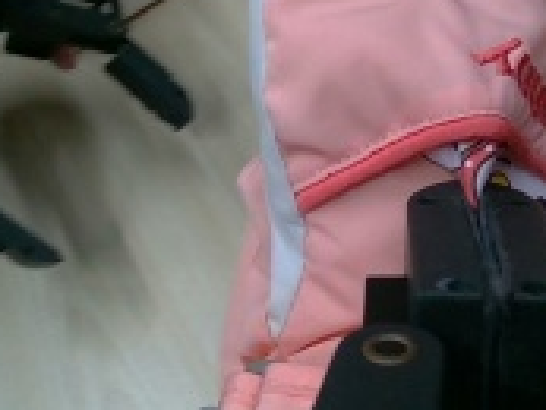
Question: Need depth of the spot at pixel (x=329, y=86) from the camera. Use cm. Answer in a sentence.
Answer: That's 10.1 centimeters.

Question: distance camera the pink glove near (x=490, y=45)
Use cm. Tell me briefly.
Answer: Estimated at 9.8 centimeters.

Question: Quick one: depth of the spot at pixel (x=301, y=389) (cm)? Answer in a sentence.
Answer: The spot at pixel (x=301, y=389) sits about 9.5 centimeters away.

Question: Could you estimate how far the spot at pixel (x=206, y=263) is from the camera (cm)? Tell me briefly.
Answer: 28.5 centimeters, roughly.

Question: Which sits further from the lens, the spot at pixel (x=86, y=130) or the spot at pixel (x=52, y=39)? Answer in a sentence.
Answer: I think the spot at pixel (x=86, y=130).

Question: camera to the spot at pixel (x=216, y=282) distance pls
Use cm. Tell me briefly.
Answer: 27.9 centimeters from the camera.

